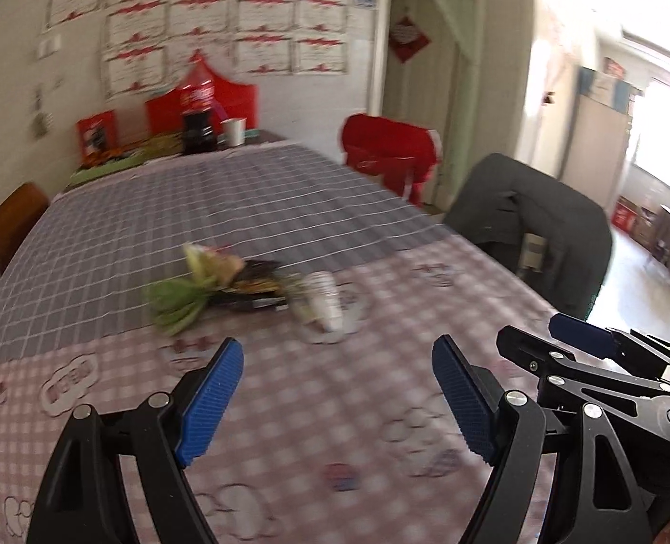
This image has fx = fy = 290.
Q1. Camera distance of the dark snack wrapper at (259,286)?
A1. 0.295 meters.

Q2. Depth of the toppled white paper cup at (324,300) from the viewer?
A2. 0.289 meters.

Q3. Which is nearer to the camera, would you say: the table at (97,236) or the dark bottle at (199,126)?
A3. The table.

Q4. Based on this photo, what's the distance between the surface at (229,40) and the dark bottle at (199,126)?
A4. 0.490 meters.

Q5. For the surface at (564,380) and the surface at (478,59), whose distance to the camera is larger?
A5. The surface at (478,59).

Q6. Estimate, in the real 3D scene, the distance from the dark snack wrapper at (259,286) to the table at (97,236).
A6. 0.382 meters.

